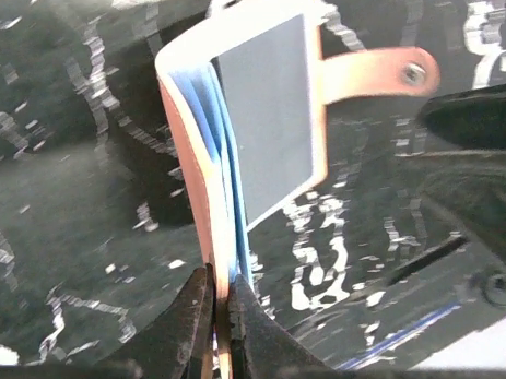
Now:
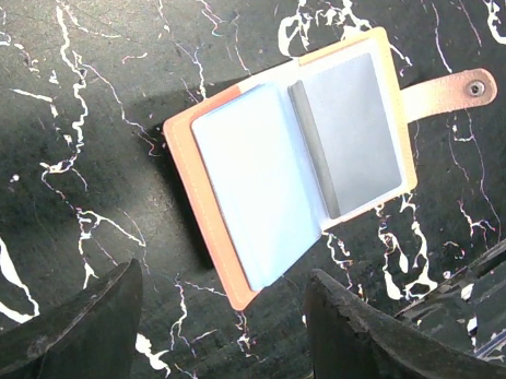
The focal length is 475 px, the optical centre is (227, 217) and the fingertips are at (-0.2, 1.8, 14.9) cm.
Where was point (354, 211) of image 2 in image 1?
[262, 215]
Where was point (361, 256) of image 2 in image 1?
[272, 270]
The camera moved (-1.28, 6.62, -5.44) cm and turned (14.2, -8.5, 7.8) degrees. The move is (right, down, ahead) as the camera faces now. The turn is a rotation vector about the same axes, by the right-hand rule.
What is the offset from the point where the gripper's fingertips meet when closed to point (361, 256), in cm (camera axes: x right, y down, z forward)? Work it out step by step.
Same point in image 1: (272, 270)
Lens distortion: small
With the camera's turn undone = (272, 270) rotated by (-14.2, 8.5, -7.8) degrees = (366, 386)
Shift in y = 386 - 256 = 130 px
Pixels from centre = 386 - 217 = 169 px
Depth = (focal length * move down - pixels from centre * move ahead) / shift = (475 * 6.62 - 169 * (-5.44)) / 130 = (3144.5 - (-919.36)) / 130 = 4063.86 / 130 = 31.3 cm
Right of the camera = (x - centre x) * depth / focal length = (361 - 227) * 31.3 / 475 = 8.8 cm
Down from the camera = (y - centre y) * depth / focal length = (256 - 217) * 31.3 / 475 = 2.6 cm
From the fingertips = (right, down, depth) - fingertips = (8.8, 2.6, 31.3) - (-0.2, 1.8, 14.9) = (9.0, 0.8, 16.4) cm
Would closing now pinch that exact spot? no
